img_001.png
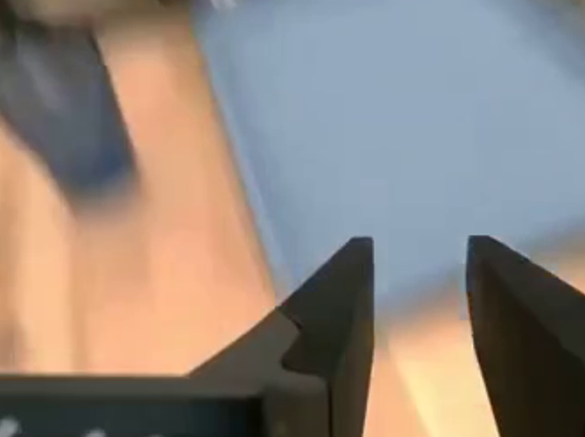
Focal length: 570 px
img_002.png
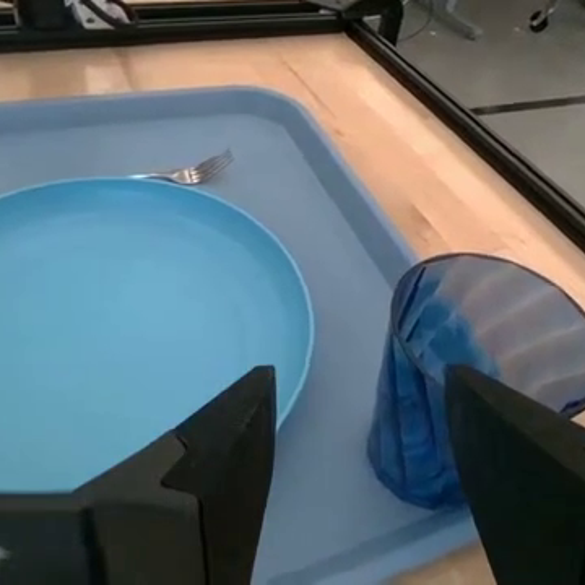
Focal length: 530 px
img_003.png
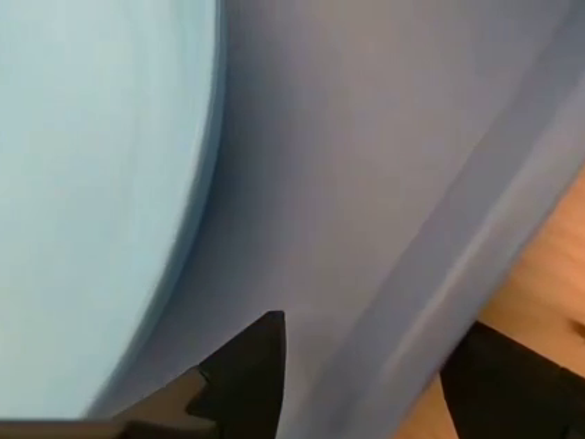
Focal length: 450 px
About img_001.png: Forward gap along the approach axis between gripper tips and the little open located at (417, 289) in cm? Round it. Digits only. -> 22
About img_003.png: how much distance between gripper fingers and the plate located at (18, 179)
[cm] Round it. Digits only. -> 13
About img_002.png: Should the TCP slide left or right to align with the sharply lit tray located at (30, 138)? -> left
